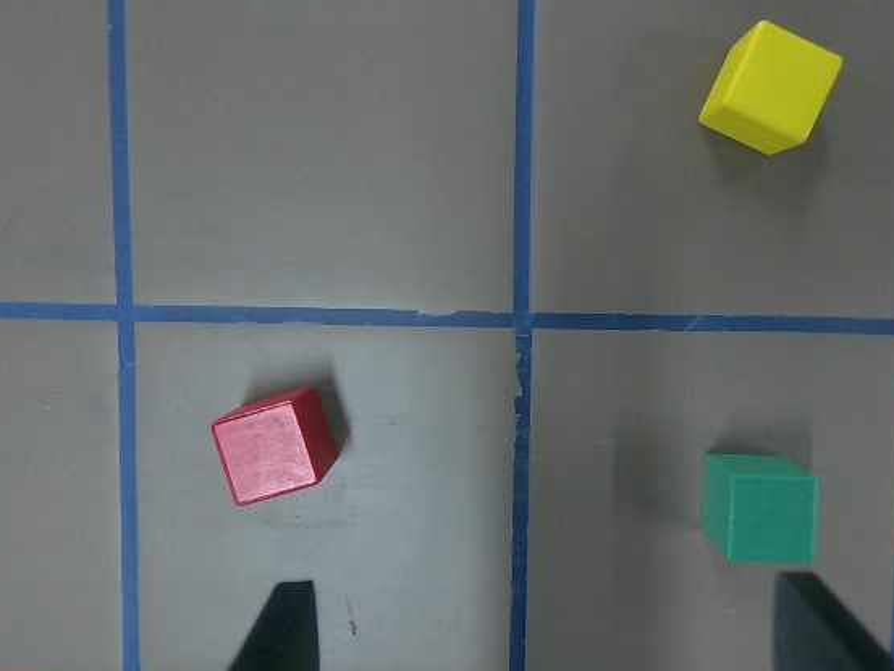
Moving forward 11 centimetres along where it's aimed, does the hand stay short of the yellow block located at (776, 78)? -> yes
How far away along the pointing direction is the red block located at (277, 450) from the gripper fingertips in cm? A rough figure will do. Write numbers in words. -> twenty-four centimetres
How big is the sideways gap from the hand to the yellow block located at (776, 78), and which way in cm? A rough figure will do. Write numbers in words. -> fourteen centimetres to the right
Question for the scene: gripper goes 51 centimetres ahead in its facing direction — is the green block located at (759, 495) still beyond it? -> no
